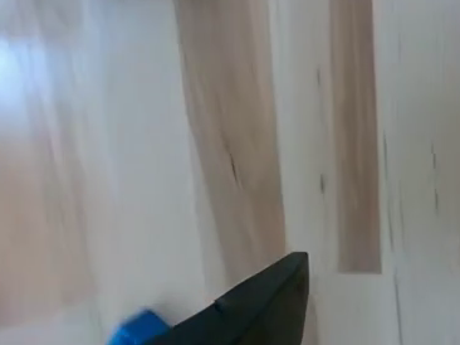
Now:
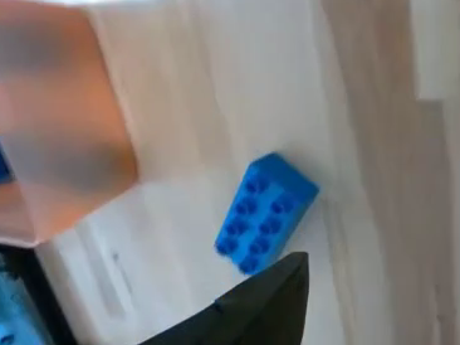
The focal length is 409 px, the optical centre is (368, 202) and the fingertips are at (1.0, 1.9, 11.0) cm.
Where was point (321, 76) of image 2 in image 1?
[199, 240]
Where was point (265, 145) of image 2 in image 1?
[138, 298]
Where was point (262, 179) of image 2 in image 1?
[130, 342]
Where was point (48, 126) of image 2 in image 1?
out of view
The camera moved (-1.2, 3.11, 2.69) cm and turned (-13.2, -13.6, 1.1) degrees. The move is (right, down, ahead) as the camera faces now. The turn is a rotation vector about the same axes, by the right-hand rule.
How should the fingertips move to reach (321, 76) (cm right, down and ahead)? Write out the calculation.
Match in image 1: (199, 240)
Lens distortion: small
Without the rotation = (199, 240) rotated by (13.2, 13.6, -1.1) degrees = (304, 148)
Parallax in y = 148 - 76 = 72 px
Pixels from centre = 148 - 202 = -54 px
Depth = (focal length * move down - pixels from centre * move ahead) / parallax = (409 * 3.11 - (-54) * 2.69) / 72 = (1271.99 - (-145.26)) / 72 = 1417.25 / 72 = 19.7 cm
Right of the camera = (x - centre x) * depth / focal length = (321 - 368) * 19.7 / 409 = -2.3 cm
Down from the camera = (y - centre y) * depth / focal length = (76 - 202) * 19.7 / 409 = -6.1 cm
From the fingertips = (right, down, depth) - fingertips = (-2.3, -6.1, 19.7) - (1.0, 1.9, 11.0) = (-3.3, -8.0, 8.7) cm
Would the fingertips close on that exact spot? no
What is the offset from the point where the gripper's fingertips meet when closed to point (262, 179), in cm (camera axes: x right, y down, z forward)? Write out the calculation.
Match in image 1: (130, 342)
Lens distortion: small
Without the rotation = (130, 342) rotated by (13.2, 13.6, -1.1) degrees = (255, 237)
Parallax in y = 237 - 179 = 58 px
Pixels from centre = 237 - 202 = 35 px
Depth = (focal length * move down - pixels from centre * move ahead) / parallax = (409 * 3.11 - 35 * 2.69) / 58 = (1271.99 - 94.15) / 58 = 1177.84 / 58 = 20.3 cm
Right of the camera = (x - centre x) * depth / focal length = (262 - 368) * 20.3 / 409 = -5.3 cm
Down from the camera = (y - centre y) * depth / focal length = (179 - 202) * 20.3 / 409 = -1.1 cm
From the fingertips = (right, down, depth) - fingertips = (-5.3, -1.1, 20.3) - (1.0, 1.9, 11.0) = (-6.3, -3.0, 9.3) cm
Would the fingertips close on that exact spot? no
